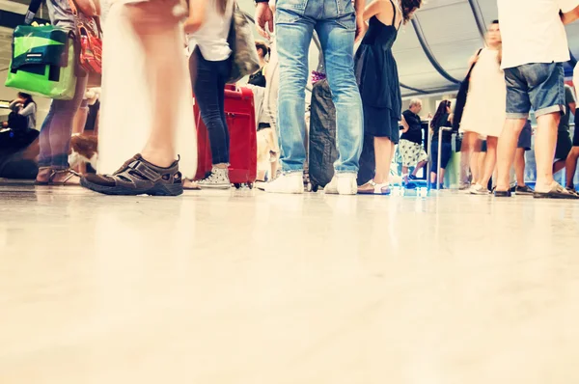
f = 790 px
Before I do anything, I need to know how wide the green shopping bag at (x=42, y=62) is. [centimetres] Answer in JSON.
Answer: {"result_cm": 46.0}
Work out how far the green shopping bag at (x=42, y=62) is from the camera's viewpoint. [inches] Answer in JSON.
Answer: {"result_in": 189.4}
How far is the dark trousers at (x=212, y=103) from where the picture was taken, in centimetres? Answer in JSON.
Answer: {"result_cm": 480.2}
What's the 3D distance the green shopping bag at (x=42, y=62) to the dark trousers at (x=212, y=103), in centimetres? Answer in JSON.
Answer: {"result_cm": 106.6}
